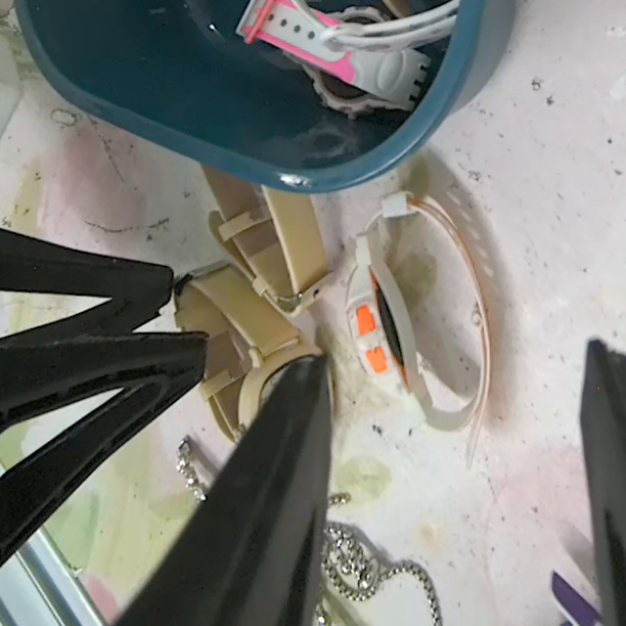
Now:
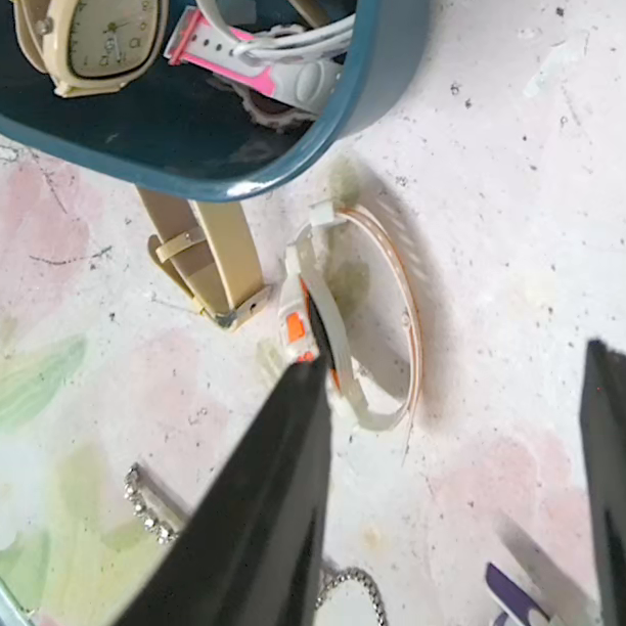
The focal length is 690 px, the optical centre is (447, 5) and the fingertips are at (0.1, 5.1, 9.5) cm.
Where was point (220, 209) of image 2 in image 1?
[289, 194]
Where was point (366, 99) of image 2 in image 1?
[458, 98]
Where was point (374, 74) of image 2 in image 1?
[469, 75]
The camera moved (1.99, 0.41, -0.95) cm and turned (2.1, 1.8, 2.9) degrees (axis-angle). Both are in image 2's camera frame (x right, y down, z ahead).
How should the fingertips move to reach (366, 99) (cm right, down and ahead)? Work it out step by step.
Match in image 1: (458, 98)
Lens distortion: small
With the camera's turn undone = (458, 98) rotated by (-2.1, -1.8, -2.9) degrees = (442, 124)
Shift in x = 442 - 366 = 76 px
Pixels from centre = 442 - 447 = -5 px
Depth = (focal length * move right - pixels from centre * move ahead) / shift = (690 * 1.99 - (-5) * (-0.95)) / 76 = (1373.1 - 4.75) / 76 = 1368.35 / 76 = 18.0 cm
Right of the camera: about -2.1 cm
Down from the camera: about 2.3 cm
Offset = (right, down, depth) - fingertips = (-2.1, 2.3, 18.0) - (0.1, 5.1, 9.5) = (-2.2, -2.8, 8.5) cm
Would the fingertips close on that exact spot? no
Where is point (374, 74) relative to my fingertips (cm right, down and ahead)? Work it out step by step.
Match in image 1: (469, 75)
Lens distortion: small
With the camera's turn undone = (469, 75) rotated by (-2.1, -1.8, -2.9) degrees = (452, 100)
Shift in x = 452 - 374 = 78 px
Pixels from centre = 452 - 447 = 5 px
Depth = (focal length * move right - pixels from centre * move ahead) / shift = (690 * 1.99 - 5 * (-0.95)) / 78 = (1373.1 - (-4.75)) / 78 = 1377.85 / 78 = 17.7 cm
Right of the camera: about -1.9 cm
Down from the camera: about 1.6 cm
Offset = (right, down, depth) - fingertips = (-1.9, 1.6, 17.7) - (0.1, 5.1, 9.5) = (-2.0, -3.5, 8.2) cm
Would the fingertips close on that exact spot? no
